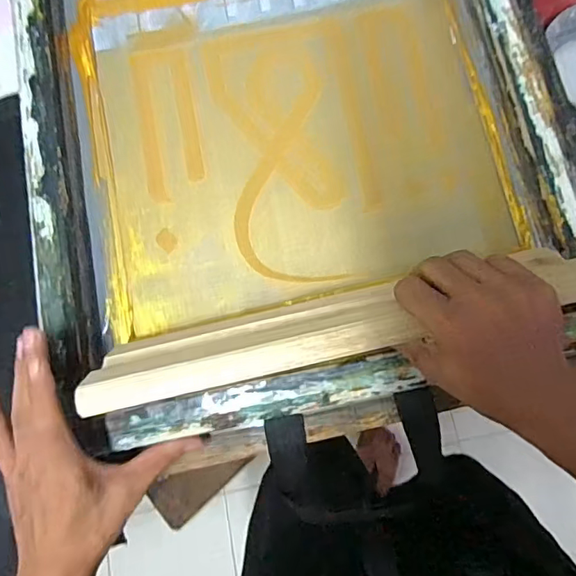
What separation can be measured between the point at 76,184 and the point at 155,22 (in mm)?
181

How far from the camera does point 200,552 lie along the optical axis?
1.273 meters

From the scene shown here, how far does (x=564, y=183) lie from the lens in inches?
15.86

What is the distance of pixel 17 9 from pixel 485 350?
490 mm

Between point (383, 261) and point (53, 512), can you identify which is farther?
point (383, 261)

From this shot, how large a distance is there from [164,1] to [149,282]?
0.285 metres

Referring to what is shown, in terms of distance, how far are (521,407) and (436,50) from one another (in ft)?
1.124

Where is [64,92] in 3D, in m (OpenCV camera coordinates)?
(-0.213, -0.190, 0.476)

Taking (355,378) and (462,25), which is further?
(462,25)

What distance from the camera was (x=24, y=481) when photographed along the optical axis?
372 millimetres

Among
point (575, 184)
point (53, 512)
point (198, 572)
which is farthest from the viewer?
point (198, 572)

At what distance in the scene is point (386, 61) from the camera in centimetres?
46.2

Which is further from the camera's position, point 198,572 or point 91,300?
point 198,572

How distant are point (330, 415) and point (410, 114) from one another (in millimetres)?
282

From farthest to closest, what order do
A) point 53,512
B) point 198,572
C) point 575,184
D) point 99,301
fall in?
point 198,572, point 99,301, point 575,184, point 53,512

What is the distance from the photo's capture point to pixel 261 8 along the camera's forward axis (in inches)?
18.98

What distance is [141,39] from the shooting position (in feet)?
1.584

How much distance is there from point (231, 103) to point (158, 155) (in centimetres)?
8.5

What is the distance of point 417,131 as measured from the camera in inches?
17.77

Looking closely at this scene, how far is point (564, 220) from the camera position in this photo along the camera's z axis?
400 mm

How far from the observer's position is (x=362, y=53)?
1.522ft

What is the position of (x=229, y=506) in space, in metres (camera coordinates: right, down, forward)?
(-0.137, 0.517, 1.280)

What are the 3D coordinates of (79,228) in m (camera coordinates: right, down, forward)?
(-0.185, -0.056, 0.456)
